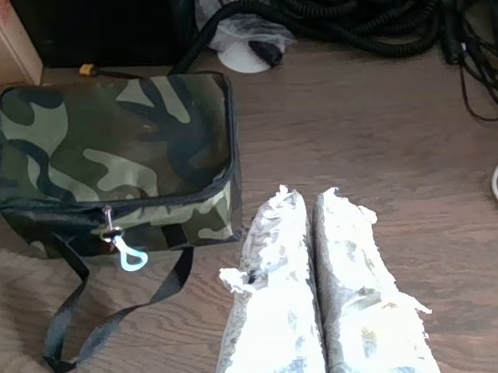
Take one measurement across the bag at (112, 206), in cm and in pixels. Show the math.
Real size ≈ 32.0 cm
Edges: (97, 78), (126, 315)
Size in pixels = √((126 - 97)² + (315 - 78)²) = 239 px
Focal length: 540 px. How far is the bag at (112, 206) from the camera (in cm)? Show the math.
Depth = focal length × real size / size in pixels = 540 × 32.0 / 239 = 72.3 cm
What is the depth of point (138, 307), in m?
0.72
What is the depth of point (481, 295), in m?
0.73
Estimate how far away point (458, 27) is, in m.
0.93
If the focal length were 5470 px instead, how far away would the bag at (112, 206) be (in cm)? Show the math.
Depth = focal length × real size / size in pixels = 5470 × 32.0 / 239 = 732.4 cm
